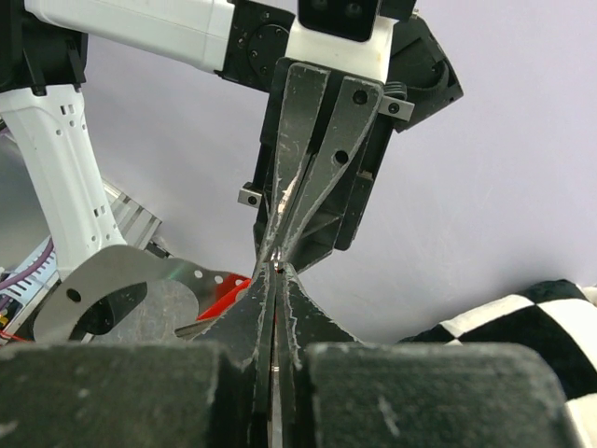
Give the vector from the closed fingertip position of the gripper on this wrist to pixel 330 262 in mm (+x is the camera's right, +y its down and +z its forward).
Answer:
(71, 60, 658)

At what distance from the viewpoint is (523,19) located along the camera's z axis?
1.835ft

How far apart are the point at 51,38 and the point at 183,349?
0.413 m

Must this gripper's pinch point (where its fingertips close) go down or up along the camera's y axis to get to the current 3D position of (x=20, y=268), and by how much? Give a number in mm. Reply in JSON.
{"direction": "down", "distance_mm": 40}

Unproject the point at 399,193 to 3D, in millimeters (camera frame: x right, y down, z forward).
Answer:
(177, -53, 719)

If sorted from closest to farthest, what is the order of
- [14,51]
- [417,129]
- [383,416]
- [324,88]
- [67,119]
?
[383,416] < [324,88] < [14,51] < [67,119] < [417,129]

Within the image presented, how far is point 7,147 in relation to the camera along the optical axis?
1.998ft

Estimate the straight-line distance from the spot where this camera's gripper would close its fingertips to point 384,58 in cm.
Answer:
13.8

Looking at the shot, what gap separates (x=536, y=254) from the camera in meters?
0.777

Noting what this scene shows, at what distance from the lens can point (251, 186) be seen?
0.865 ft

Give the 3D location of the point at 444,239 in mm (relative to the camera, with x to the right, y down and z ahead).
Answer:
(272, 29, 767)

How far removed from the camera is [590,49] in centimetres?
57.7

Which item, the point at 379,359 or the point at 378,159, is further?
the point at 378,159

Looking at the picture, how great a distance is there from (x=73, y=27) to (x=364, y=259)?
0.620 metres

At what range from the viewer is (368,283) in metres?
0.832

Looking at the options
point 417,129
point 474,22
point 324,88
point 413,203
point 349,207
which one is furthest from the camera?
point 413,203

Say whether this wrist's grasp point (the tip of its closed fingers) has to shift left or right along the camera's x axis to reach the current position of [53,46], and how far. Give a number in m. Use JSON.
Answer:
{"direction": "left", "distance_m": 0.210}

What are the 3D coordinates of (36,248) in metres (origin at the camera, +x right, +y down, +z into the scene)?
(-0.364, 0.034, 0.540)

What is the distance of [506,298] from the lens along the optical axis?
74.7cm

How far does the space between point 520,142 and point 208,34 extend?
560mm

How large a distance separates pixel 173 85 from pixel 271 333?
62.6 cm

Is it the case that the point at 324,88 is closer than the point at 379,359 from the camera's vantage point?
No

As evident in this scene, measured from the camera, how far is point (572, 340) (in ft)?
2.093

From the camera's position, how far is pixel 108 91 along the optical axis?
25.13 inches

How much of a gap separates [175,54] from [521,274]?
76.3cm

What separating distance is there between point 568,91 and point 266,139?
1.900ft

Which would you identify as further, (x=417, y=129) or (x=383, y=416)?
(x=417, y=129)
